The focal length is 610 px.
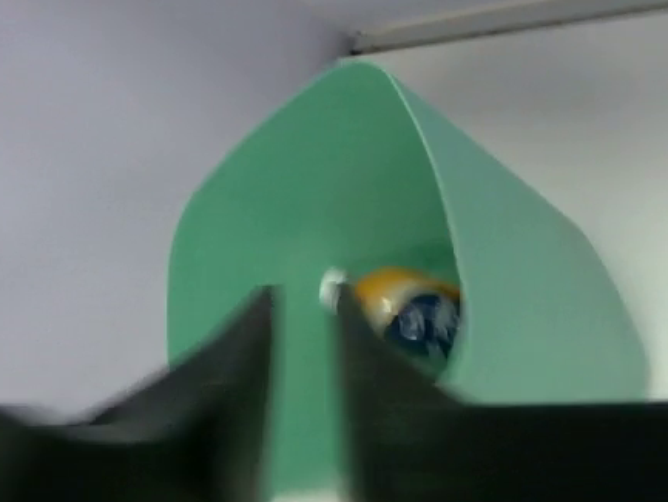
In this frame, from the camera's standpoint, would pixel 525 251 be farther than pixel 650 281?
No

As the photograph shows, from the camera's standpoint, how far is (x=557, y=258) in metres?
0.339

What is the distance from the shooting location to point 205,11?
0.654 meters

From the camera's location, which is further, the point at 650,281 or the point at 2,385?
the point at 2,385

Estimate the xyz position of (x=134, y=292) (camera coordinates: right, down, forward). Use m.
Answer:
(-0.211, 0.044, 0.646)

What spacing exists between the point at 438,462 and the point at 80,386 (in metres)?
0.659

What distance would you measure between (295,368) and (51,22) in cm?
40.0

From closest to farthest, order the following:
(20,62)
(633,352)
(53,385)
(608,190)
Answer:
1. (633,352)
2. (608,190)
3. (20,62)
4. (53,385)

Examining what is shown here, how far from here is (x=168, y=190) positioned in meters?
0.655

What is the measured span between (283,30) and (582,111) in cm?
37.5

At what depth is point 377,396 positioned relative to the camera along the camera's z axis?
3.29 inches

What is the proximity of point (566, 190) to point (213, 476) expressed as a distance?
485mm

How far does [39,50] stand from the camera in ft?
1.809

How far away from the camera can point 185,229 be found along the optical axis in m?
0.413

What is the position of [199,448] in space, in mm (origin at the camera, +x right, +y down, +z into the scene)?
(-13, 20, 61)

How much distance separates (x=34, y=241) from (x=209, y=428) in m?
0.572

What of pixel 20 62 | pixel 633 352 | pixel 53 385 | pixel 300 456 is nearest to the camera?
pixel 300 456

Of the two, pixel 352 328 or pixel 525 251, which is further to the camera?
pixel 525 251

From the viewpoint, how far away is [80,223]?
600 millimetres

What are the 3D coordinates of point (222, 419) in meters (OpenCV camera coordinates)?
(-0.014, 0.021, 0.075)

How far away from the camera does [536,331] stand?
0.286 meters

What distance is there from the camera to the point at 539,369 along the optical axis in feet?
0.945

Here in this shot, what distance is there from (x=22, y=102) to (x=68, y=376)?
27.0 centimetres
